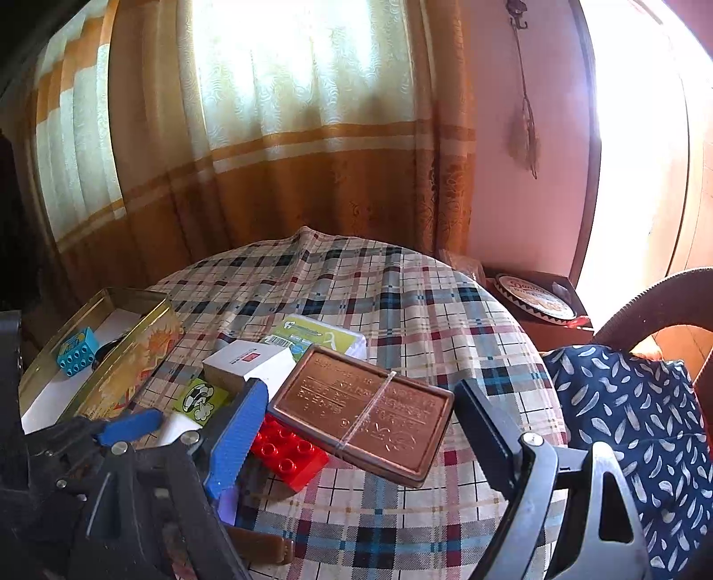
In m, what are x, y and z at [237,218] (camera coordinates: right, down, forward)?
(-0.322, -0.232, 0.641)

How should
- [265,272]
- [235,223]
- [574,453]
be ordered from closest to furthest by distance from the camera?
1. [574,453]
2. [265,272]
3. [235,223]

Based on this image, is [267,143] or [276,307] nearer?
[276,307]

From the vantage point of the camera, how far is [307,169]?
0.577 m

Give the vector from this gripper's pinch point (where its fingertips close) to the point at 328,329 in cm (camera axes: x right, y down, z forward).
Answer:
(-2.6, -1.9, 8.8)

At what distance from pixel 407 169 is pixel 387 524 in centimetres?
61.2

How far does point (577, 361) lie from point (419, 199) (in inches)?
17.84

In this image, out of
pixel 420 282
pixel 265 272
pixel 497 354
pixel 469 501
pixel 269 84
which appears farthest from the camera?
pixel 269 84

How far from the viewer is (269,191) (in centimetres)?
61.5

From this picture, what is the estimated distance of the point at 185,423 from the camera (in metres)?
0.134

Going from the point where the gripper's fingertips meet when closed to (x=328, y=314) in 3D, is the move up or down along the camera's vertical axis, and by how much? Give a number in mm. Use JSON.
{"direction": "up", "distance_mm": 29}

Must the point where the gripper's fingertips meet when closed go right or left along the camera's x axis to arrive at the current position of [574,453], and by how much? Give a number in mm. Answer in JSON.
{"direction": "right", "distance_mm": 67}

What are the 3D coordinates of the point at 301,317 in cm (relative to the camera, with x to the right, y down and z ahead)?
(-5.1, 0.9, 23.4)

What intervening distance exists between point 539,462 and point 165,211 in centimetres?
88.6

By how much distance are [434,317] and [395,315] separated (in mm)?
37

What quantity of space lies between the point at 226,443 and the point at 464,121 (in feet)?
1.992

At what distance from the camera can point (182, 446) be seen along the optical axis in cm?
6.3

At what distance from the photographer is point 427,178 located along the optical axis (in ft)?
1.723

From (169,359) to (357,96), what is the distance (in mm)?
643

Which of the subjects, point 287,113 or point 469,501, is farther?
point 287,113

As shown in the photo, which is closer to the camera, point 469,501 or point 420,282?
point 469,501

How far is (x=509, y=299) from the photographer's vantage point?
0.617 meters

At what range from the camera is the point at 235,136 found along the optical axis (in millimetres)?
535

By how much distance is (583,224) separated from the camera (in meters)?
0.668

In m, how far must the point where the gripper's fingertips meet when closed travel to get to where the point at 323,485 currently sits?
0.073

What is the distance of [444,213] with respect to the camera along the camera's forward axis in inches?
22.09

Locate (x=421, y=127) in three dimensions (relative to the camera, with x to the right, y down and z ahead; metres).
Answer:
(0.127, -0.370, 0.465)
